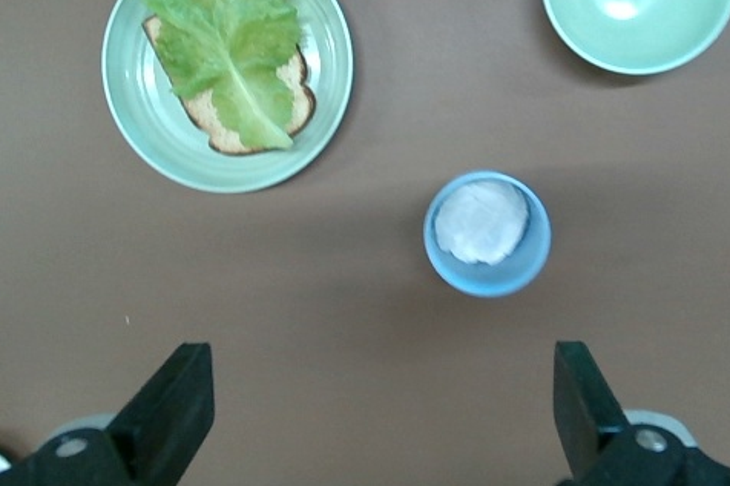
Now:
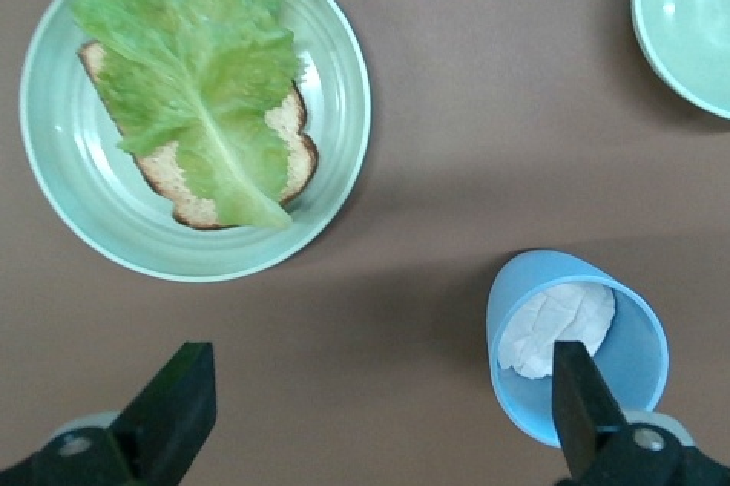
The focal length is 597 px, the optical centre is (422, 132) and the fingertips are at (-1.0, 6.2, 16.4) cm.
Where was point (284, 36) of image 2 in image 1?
[289, 11]
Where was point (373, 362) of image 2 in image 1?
[353, 258]
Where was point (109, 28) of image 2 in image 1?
[165, 5]
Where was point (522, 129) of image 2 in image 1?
[468, 83]
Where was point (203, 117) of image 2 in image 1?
[231, 69]
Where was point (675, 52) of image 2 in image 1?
[578, 23]
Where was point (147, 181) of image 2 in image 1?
[191, 119]
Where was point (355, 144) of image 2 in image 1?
[341, 93]
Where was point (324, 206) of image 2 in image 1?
[319, 138]
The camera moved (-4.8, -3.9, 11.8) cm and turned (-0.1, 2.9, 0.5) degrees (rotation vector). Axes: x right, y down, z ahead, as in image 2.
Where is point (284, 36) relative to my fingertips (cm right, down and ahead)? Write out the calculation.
Match in image 1: (289, 11)
Lens distortion: small
Without the rotation = (289, 11) rotated by (0.1, -2.9, -0.5) degrees = (256, 10)
Disparity in x = 256 - 284 = -28 px
Pixels from centre = 256 - 422 = -166 px
Depth = (focal length * move right - pixels from centre * move ahead) / disparity = (597 * (-4.8) - (-166) * 11.8) / (-28) = (-2865.6 - (-1958.8)) / (-28) = -906.8 / (-28) = 32.4 cm
Right of the camera = (x - centre x) * depth / focal length = (284 - 422) * 32.4 / 597 = -7.5 cm
Down from the camera = (y - centre y) * depth / focal length = (36 - 132) * 32.4 / 597 = -5.2 cm
Offset = (right, down, depth) - fingertips = (-7.5, -5.2, 32.4) - (-1.0, 6.2, 16.4) = (-6.5, -11.4, 16.0) cm
Between the fingers? no
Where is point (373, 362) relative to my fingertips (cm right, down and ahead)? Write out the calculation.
Match in image 1: (353, 258)
Lens distortion: small
Without the rotation = (353, 258) rotated by (0.1, -2.9, -0.5) degrees = (323, 259)
Disparity in y = 259 - 362 = -103 px
Pixels from centre = 259 - 132 = 127 px
Depth = (focal length * move down - pixels from centre * move ahead) / disparity = (597 * (-3.9) - 127 * 11.8) / (-103) = (-2328.3 - 1498.6) / (-103) = -3826.9 / (-103) = 37.2 cm
Right of the camera = (x - centre x) * depth / focal length = (373 - 422) * 37.2 / 597 = -3.1 cm
Down from the camera = (y - centre y) * depth / focal length = (362 - 132) * 37.2 / 597 = 14.3 cm
Offset = (right, down, depth) - fingertips = (-3.1, 14.3, 37.2) - (-1.0, 6.2, 16.4) = (-2.1, 8.1, 20.8) cm
Between the fingers? no
